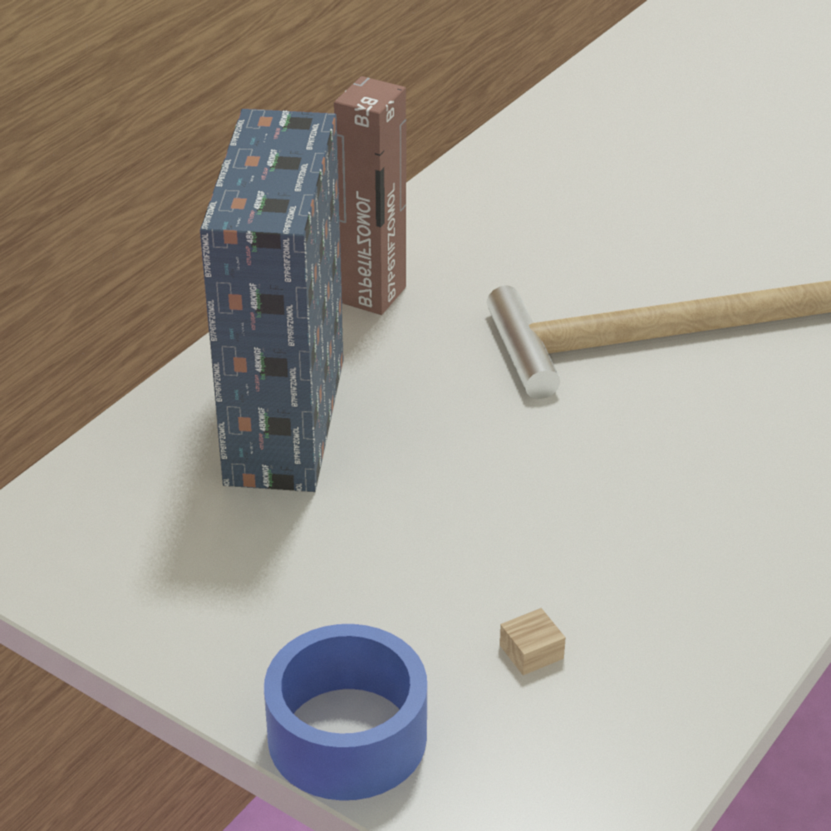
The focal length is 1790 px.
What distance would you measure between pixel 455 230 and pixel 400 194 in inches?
5.50

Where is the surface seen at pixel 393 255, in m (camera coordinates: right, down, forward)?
(-0.017, -0.125, 1.397)

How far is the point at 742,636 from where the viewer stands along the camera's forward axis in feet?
3.76

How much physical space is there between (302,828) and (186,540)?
3.501 feet

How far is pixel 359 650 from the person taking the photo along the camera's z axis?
1089 millimetres

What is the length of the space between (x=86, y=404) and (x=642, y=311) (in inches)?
21.58

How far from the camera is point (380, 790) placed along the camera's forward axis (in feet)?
3.44

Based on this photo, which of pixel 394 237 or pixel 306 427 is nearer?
pixel 306 427

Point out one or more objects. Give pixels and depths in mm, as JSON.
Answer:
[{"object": "block", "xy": [532, 641], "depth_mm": 1118}]

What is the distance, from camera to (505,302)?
1382mm

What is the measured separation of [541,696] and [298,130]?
1.352 ft

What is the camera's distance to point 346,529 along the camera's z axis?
4.013 ft

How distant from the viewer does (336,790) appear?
1041 mm

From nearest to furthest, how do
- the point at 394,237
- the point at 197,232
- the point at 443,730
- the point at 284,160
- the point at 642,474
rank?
the point at 443,730
the point at 284,160
the point at 642,474
the point at 394,237
the point at 197,232

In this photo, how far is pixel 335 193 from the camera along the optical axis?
125.2 centimetres

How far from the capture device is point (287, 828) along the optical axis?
2.19 meters

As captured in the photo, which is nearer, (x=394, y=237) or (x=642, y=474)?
(x=642, y=474)

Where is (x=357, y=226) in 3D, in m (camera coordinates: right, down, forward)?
(-0.044, -0.144, 1.368)
